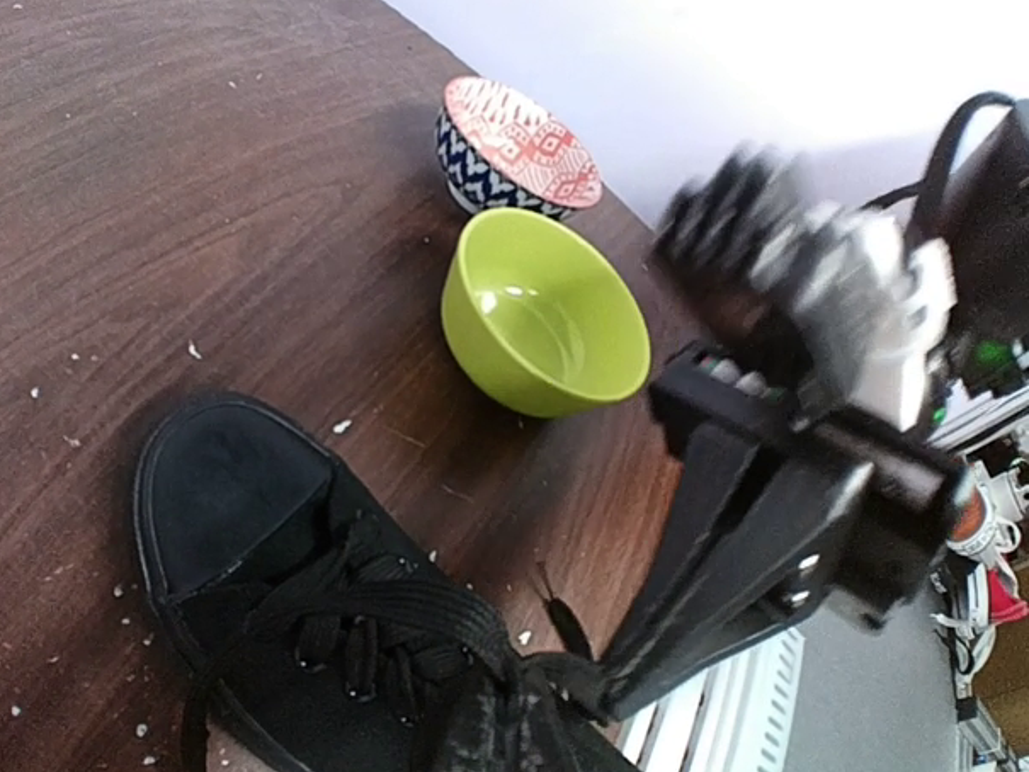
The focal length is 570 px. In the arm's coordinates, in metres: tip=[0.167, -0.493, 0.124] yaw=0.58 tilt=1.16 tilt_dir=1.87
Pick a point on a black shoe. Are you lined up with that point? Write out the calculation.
Black shoe: at (354, 669)
Spot straight below the gripper: (372, 714)
Offset right in the picture ≈ -0.008 m
Offset up in the picture ≈ 0.012 m
Picture right, in the arm's axes = (cos(yaw), sin(yaw)) = (cos(0.58), sin(0.58)) = (0.836, 0.548)
Picture up, in the arm's axes = (-sin(yaw), cos(yaw)) = (-0.548, 0.836)
Move = offset right × picture right + offset up × picture up = -0.008 × (0.836, 0.548) + 0.012 × (-0.548, 0.836) = (-0.013, 0.006) m
Target = tip + move = (0.167, -0.493) + (-0.013, 0.006) = (0.154, -0.487) m
Length of the move = √((-0.013)² + 0.006²) = 0.014 m
Lined up (within 0.02 m)? 0.014 < 0.02, so yes
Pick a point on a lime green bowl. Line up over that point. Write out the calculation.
Lime green bowl: at (543, 322)
Spot straight below the gripper: (372, 714)
Offset right in the picture ≈ 0.081 m
Offset up in the picture ≈ 0.210 m
Picture right, in the arm's axes = (cos(yaw), sin(yaw)) = (cos(0.58), sin(0.58)) = (0.836, 0.548)
Picture up, in the arm's axes = (-sin(yaw), cos(yaw)) = (-0.548, 0.836)
Move = offset right × picture right + offset up × picture up = 0.081 × (0.836, 0.548) + 0.210 × (-0.548, 0.836) = (-0.047, 0.220) m
Target = tip + move = (0.167, -0.493) + (-0.047, 0.220) = (0.120, -0.273) m
Length of the move = √((-0.047)² + 0.220²) = 0.225 m
Lined up already (within 0.02 m)? 0.225 ≥ 0.02, so no
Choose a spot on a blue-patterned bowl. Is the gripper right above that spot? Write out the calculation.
Blue-patterned bowl: at (555, 177)
Spot straight below the gripper: (372, 714)
Offset right in the picture ≈ 0.081 m
Offset up in the picture ≈ 0.330 m
Picture right, in the arm's axes = (cos(yaw), sin(yaw)) = (cos(0.58), sin(0.58)) = (0.836, 0.548)
Picture up, in the arm's axes = (-sin(yaw), cos(yaw)) = (-0.548, 0.836)
Move = offset right × picture right + offset up × picture up = 0.081 × (0.836, 0.548) + 0.330 × (-0.548, 0.836) = (-0.113, 0.320) m
Target = tip + move = (0.167, -0.493) + (-0.113, 0.320) = (0.054, -0.173) m
Length of the move = √((-0.113)² + 0.320²) = 0.339 m
Lined up (within 0.02 m)? 0.339 ≥ 0.02, so no
